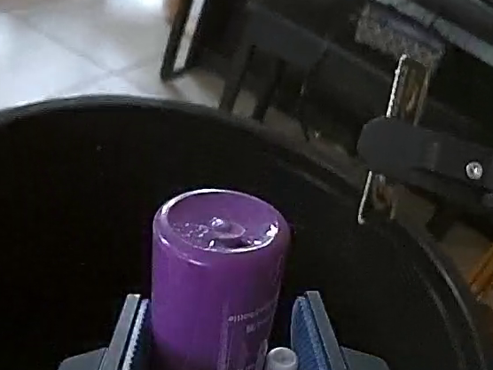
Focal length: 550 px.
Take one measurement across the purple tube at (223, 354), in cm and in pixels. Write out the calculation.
Physical span ≈ 2.3 cm
Endpoints: (154, 351), (263, 356)
Span in pixels = sqrt((263 - 154)^2 + (356 - 351)^2) = 109 px
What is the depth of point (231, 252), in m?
0.098
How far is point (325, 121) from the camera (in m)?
1.898
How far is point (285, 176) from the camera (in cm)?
31.6
